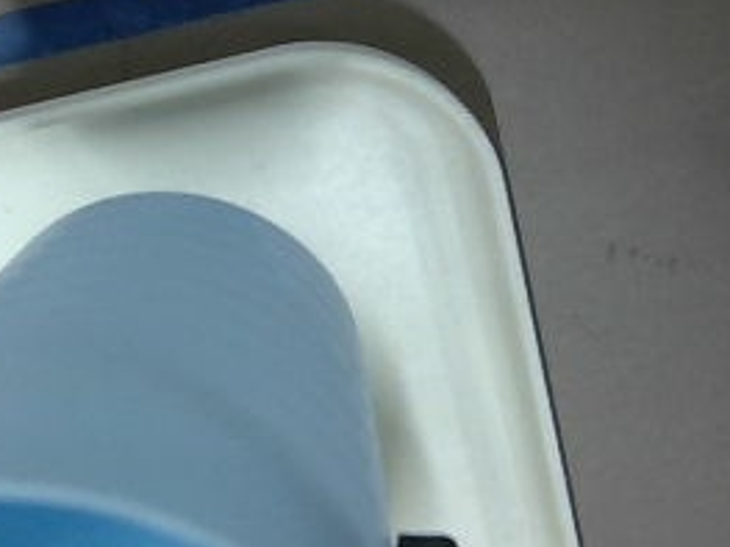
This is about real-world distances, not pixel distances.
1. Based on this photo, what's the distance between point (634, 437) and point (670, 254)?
4.7 cm
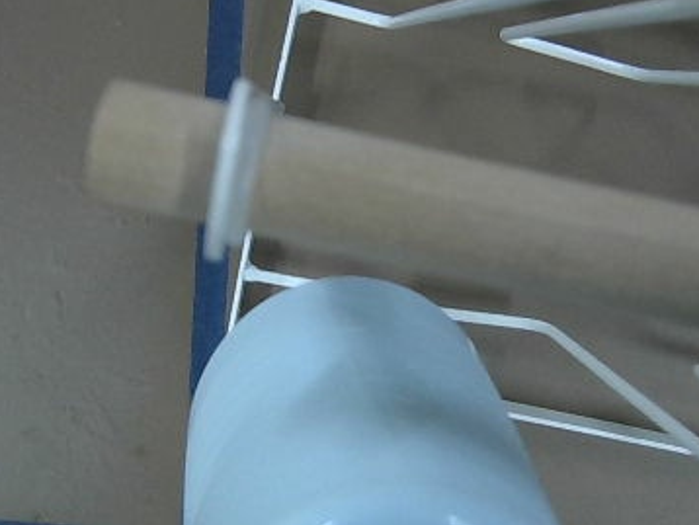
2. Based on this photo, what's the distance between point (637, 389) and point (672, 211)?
19.1 cm
